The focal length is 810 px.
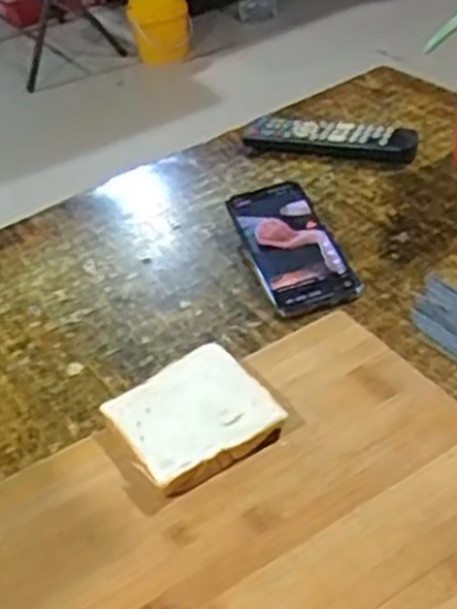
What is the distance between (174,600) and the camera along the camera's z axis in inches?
18.26

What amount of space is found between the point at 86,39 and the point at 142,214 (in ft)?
6.236

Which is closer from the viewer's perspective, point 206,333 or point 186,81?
point 206,333

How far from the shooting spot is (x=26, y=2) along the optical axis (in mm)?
2733

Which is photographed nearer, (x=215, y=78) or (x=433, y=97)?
(x=433, y=97)

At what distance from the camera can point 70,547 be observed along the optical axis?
49.7 cm

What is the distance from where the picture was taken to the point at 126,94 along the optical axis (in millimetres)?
2385

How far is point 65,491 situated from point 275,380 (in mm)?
164

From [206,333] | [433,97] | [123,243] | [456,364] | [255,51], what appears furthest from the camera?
[255,51]

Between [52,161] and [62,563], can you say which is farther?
[52,161]

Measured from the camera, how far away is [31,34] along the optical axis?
260.4 centimetres

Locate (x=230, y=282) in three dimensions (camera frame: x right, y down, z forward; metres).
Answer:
(0.002, -0.019, 0.711)

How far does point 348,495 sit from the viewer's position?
496 millimetres

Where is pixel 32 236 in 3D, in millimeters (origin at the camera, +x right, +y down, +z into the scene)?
(-190, -66, 804)

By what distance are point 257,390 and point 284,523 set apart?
10.1 cm

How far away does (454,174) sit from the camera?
788 mm

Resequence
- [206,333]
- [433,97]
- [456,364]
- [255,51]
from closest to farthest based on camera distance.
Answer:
[456,364], [206,333], [433,97], [255,51]

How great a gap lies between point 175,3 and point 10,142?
2.021 ft

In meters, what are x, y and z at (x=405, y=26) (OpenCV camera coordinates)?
(0.459, -0.718, 2.096)

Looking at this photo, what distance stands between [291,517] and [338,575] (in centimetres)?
5.1

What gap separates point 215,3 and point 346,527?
2405mm

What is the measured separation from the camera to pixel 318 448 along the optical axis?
53.2cm

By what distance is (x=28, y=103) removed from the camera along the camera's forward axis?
7.943ft
